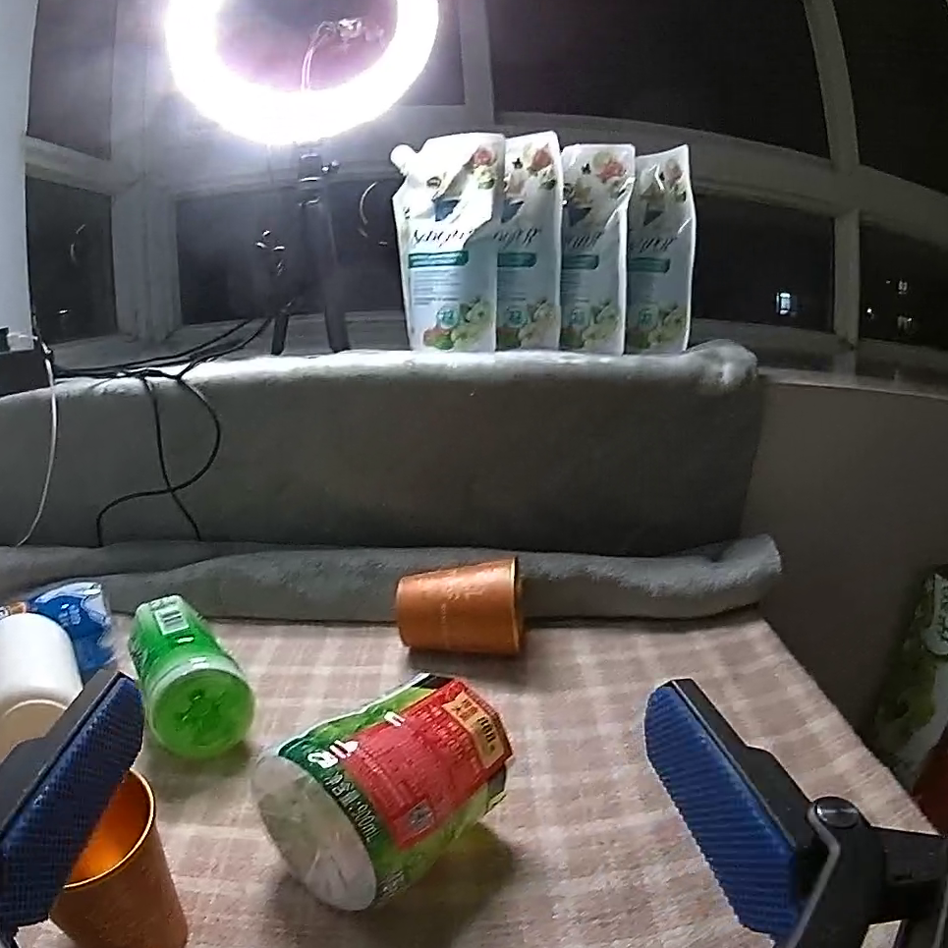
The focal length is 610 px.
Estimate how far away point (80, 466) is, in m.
0.497
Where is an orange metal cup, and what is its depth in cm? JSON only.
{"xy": [466, 607], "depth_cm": 39.7}
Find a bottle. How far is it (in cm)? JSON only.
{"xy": [198, 696], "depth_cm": 31.7}
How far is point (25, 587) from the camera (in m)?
0.485
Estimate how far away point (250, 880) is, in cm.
24.3
